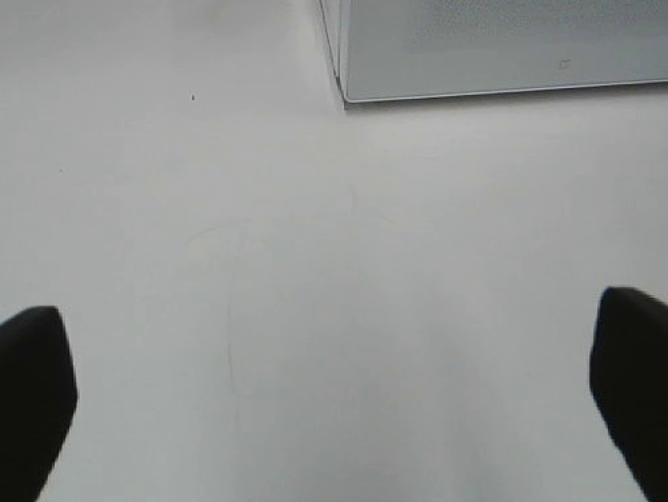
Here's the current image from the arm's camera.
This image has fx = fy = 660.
Judging by eye, the spot at column 84, row 275 is 0.43 meters from the camera.
The spot at column 206, row 355 is at a depth of 0.39 meters.
The distance between the lens and the spot at column 331, row 162 is 0.50 meters.
Between the spot at column 239, row 357 and the spot at column 420, row 148, the one more in the foreground is the spot at column 239, row 357.
